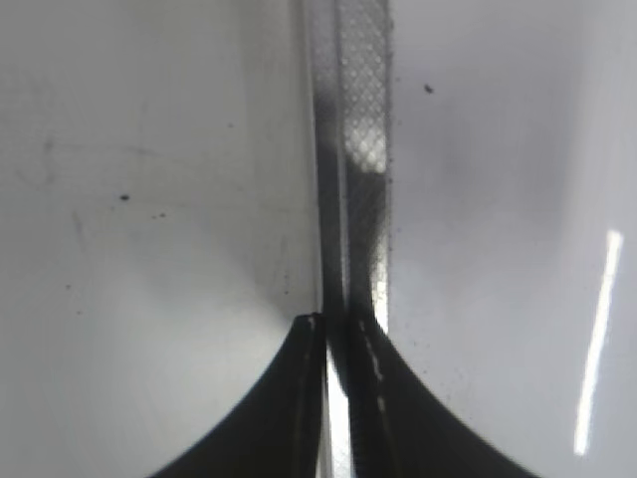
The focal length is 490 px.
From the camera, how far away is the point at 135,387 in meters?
0.125

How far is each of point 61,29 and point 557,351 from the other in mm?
132

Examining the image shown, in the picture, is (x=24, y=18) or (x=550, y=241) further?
(x=550, y=241)

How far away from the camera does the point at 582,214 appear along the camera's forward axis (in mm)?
111

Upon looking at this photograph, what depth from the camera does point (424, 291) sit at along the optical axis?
115mm

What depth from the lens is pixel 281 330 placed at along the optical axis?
0.388ft

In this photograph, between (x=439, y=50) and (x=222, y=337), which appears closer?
(x=439, y=50)

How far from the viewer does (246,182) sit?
0.104 meters

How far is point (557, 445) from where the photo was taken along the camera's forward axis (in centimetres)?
13.8

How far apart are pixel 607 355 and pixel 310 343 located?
0.265 ft

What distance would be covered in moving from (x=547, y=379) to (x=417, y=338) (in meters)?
0.039

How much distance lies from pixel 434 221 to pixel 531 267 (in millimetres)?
27

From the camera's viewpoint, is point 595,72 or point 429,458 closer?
point 429,458

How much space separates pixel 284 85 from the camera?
96 mm

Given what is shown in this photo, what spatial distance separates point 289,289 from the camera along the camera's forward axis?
0.372ft

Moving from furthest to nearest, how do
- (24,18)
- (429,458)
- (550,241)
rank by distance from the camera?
(550,241) > (24,18) > (429,458)

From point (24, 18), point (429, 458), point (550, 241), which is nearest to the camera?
point (429, 458)

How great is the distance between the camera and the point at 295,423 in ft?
0.243

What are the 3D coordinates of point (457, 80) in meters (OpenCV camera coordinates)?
(0.027, -0.028, 0.097)

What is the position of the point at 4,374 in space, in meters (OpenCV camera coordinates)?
(-0.077, 0.037, 0.121)

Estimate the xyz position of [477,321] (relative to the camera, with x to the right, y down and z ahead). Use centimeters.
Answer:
(3.8, 2.4, 11.9)

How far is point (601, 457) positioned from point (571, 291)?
58 millimetres

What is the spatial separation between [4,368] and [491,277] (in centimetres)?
11.9
